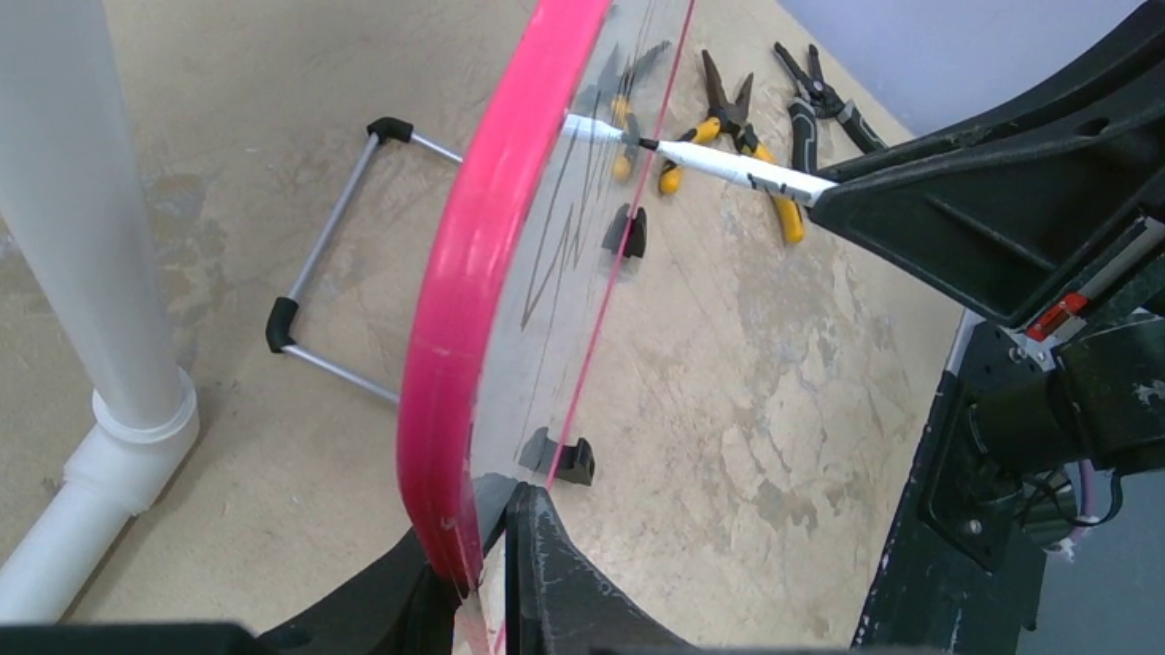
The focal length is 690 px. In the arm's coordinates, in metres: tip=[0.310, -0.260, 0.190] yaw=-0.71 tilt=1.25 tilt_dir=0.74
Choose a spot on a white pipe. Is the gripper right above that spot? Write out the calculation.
White pipe: at (16, 54)
Where the gripper would land: (369, 584)
Offset right in the image ~ -0.089 m
Offset up in the image ~ 0.046 m
Image right, in the arm's axes = (cos(yaw), sin(yaw)) = (cos(-0.71), sin(-0.71)) = (0.758, -0.652)
Image up, in the arm's axes = (-sin(yaw), cos(yaw)) = (0.652, 0.758)
Move = offset right * image right + offset up * image up = -0.089 * (0.758, -0.652) + 0.046 * (0.652, 0.758) = (-0.037, 0.093) m
Goal = tip + move = (0.310, -0.260) + (-0.037, 0.093) = (0.273, -0.167) m
Length of the move = sqrt((-0.037)**2 + 0.093**2) = 0.100 m
Lined up (within 0.02 m)? 0.100 >= 0.02, so no
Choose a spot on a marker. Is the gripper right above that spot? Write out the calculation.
Marker: at (741, 170)
Where the gripper would land: (369, 584)
Offset right in the image ~ 0.091 m
Offset up in the image ~ 0.127 m
Image right, in the arm's axes = (cos(yaw), sin(yaw)) = (cos(-0.71), sin(-0.71)) = (0.758, -0.652)
Image up, in the arm's axes = (-sin(yaw), cos(yaw)) = (0.652, 0.758)
Move = offset right * image right + offset up * image up = 0.091 * (0.758, -0.652) + 0.127 * (0.652, 0.758) = (0.152, 0.037) m
Goal = tip + move = (0.310, -0.260) + (0.152, 0.037) = (0.462, -0.223) m
Length of the move = sqrt(0.152**2 + 0.037**2) = 0.156 m
Lined up (within 0.02 m)? 0.156 >= 0.02, so no
